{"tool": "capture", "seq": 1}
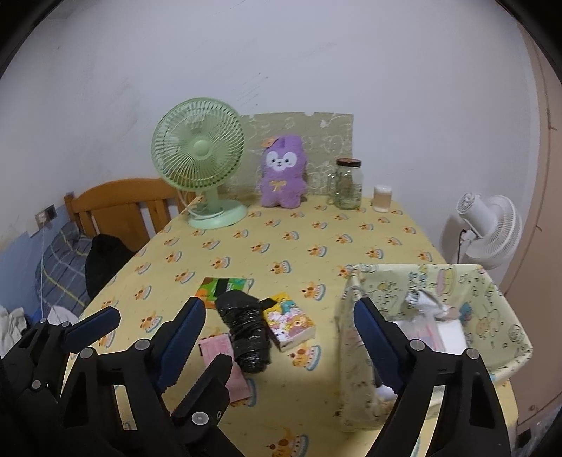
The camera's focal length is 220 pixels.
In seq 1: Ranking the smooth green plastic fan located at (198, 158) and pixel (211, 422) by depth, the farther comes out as the smooth green plastic fan located at (198, 158).
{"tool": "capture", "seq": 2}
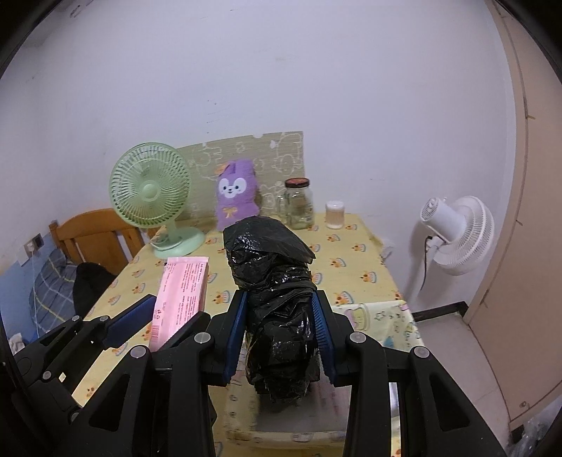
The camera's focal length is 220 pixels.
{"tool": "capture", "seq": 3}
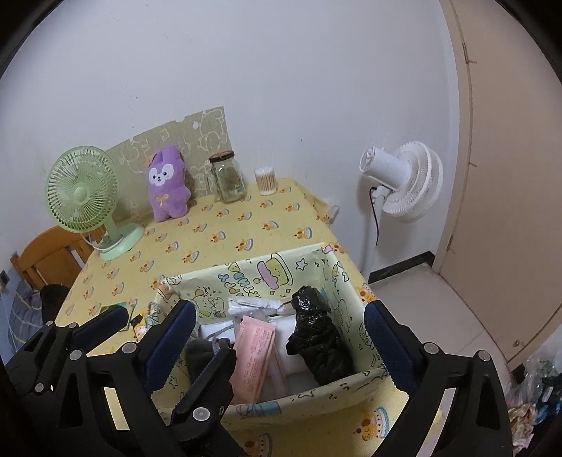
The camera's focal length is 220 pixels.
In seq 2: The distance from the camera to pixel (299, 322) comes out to 103 mm.
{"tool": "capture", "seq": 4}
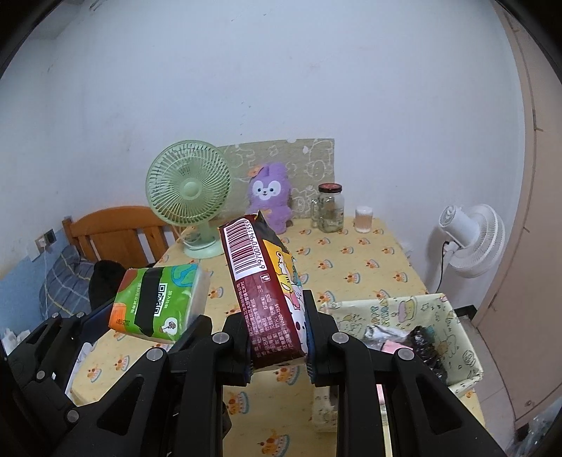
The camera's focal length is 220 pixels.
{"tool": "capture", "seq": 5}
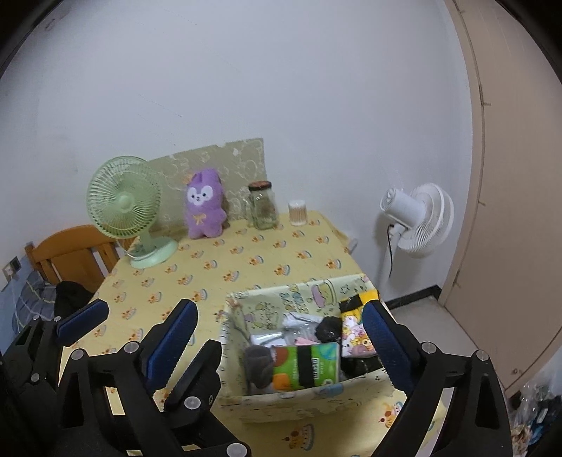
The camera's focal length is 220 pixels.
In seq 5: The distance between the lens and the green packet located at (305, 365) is 205 mm.
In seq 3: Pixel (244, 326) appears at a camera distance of 202 mm.
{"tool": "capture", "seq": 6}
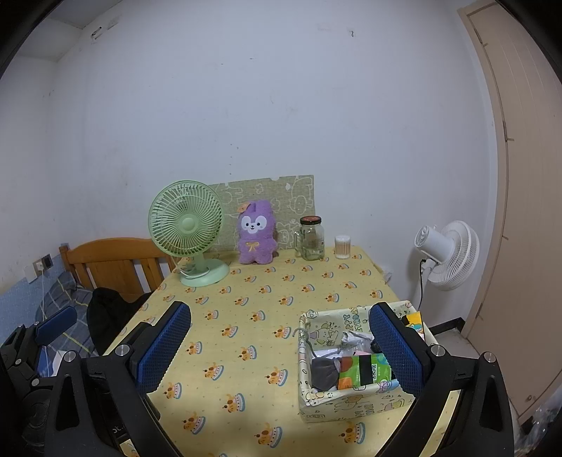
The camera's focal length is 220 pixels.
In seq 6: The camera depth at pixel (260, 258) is 745 mm.
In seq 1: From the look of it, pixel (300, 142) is 608 mm from the camera.
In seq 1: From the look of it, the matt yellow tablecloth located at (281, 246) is 453 mm from the camera.
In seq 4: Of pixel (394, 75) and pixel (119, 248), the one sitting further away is pixel (119, 248).
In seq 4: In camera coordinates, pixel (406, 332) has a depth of 254 mm.
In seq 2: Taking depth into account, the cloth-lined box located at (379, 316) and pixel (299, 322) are 189 mm apart.
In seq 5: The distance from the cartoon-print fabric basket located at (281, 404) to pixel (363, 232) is 833 mm.
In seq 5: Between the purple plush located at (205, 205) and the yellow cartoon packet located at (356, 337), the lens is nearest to the yellow cartoon packet.
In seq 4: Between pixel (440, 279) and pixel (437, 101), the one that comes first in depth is pixel (437, 101).
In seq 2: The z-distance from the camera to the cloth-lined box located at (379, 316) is 242 mm.
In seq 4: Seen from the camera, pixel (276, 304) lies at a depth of 81 mm.
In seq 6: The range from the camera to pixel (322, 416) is 211 mm.
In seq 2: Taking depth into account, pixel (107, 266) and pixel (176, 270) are 1109 mm apart.
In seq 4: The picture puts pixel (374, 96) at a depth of 547 mm.
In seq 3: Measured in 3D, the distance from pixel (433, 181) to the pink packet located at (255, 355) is 633 mm.
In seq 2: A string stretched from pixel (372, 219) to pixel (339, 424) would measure 694 mm.
